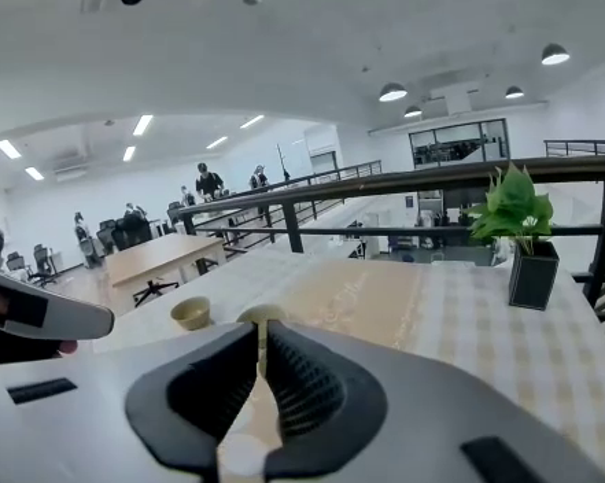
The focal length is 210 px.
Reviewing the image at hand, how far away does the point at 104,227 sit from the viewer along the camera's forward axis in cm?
252.7

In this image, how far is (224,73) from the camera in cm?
193.4

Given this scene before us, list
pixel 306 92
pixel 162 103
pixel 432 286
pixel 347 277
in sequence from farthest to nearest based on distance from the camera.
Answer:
pixel 306 92, pixel 162 103, pixel 347 277, pixel 432 286

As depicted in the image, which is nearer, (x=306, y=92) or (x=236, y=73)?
(x=236, y=73)

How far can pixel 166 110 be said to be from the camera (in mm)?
1762

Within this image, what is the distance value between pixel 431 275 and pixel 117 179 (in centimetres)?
634.6

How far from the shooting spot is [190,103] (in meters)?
1.92

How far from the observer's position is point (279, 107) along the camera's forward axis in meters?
3.04

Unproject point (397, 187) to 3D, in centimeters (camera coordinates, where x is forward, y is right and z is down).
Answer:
(74.7, 35.8, -19.4)

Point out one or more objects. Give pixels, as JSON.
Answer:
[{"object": "small potted plant", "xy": [520, 236]}]

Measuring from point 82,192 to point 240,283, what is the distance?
610.7cm

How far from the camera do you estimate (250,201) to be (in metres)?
1.24

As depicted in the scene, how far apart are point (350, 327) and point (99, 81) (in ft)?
8.61

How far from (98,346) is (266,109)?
3480mm

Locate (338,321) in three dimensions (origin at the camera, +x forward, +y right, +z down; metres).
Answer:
(0.466, 0.083, 0.181)

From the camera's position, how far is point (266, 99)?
2.72 meters

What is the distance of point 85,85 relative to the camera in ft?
3.06

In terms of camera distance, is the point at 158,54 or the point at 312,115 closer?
the point at 158,54
